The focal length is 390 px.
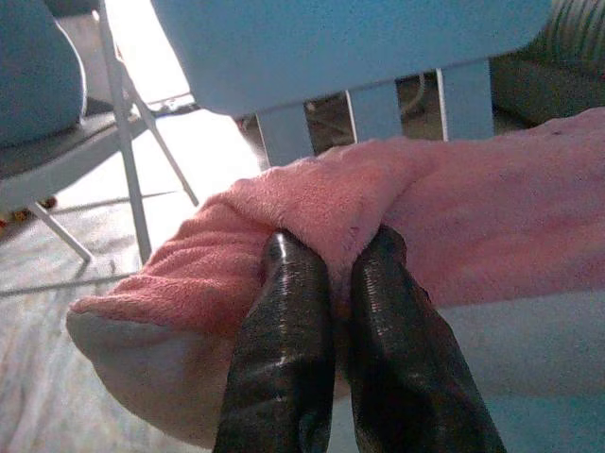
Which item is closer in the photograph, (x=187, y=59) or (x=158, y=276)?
(x=158, y=276)

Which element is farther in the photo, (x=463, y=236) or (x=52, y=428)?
(x=52, y=428)

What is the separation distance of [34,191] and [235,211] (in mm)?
507

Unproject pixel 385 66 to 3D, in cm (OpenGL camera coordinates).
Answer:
(6.9, 14.0, -34.0)

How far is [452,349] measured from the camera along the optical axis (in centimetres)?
6.2

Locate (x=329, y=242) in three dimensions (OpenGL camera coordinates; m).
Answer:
(0.005, -0.004, -0.077)

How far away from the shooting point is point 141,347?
0.283ft

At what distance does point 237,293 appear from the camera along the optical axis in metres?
0.092

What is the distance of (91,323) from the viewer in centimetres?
8.6

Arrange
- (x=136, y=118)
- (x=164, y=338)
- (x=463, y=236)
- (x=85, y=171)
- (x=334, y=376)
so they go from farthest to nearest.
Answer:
(x=136, y=118) > (x=85, y=171) > (x=463, y=236) > (x=164, y=338) > (x=334, y=376)

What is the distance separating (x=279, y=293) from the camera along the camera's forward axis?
0.068 metres

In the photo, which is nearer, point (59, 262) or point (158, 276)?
point (158, 276)

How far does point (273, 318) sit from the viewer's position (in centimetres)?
6.3

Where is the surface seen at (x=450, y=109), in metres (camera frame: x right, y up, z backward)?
(0.137, 0.109, -0.367)

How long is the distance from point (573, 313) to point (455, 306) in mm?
26

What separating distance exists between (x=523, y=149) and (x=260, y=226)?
0.314 feet

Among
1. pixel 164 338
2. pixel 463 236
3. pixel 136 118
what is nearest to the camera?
pixel 164 338

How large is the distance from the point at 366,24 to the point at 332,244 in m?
0.305

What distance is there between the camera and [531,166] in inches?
4.71

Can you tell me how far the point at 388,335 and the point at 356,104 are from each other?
0.326 m

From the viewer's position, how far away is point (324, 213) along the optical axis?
0.083 metres

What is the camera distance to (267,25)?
1.046 ft

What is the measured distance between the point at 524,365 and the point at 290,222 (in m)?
0.064
